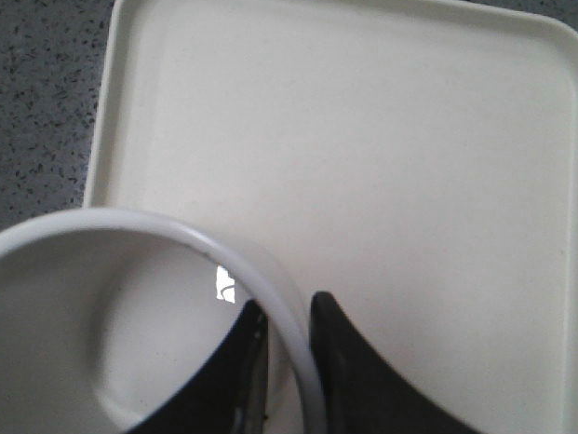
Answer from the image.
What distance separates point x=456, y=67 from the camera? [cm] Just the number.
21.4
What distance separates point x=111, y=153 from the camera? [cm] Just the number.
18.6
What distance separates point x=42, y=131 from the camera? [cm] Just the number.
18.8
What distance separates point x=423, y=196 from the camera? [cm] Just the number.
20.8
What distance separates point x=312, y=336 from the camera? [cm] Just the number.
10.8
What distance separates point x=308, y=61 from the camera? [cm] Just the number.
20.5
